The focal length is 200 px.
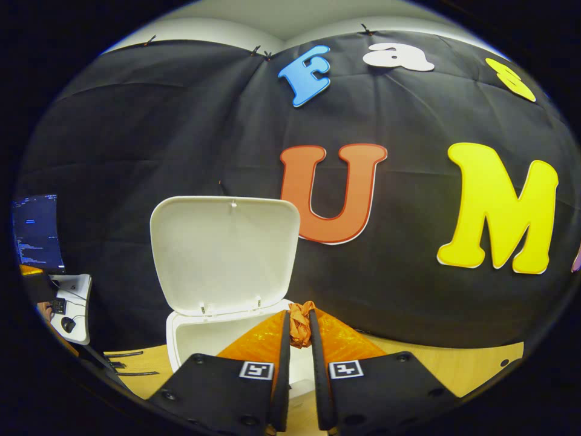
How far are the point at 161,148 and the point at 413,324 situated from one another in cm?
109.6

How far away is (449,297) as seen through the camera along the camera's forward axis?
38.3cm

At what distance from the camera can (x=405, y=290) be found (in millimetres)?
470

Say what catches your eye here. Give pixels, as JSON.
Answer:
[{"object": "bin", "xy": [226, 339]}, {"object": "crumpled paper", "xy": [299, 323]}]

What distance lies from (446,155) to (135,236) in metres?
1.127

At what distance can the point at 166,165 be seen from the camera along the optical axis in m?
0.548

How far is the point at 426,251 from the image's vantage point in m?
0.438

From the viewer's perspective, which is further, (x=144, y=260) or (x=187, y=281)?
(x=144, y=260)

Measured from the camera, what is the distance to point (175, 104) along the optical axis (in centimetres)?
52.9

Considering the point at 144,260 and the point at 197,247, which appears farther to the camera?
the point at 144,260

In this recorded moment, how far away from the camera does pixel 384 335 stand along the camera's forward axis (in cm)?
50.2

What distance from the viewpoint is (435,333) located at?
1.289ft

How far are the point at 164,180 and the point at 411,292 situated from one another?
0.888 meters

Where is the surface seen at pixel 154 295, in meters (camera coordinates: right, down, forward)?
(-0.611, 0.380, 0.645)

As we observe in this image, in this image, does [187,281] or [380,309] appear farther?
[380,309]

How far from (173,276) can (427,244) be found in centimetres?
58.2

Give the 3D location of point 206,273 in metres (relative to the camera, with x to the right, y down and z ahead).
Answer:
(-0.132, 0.096, 0.272)
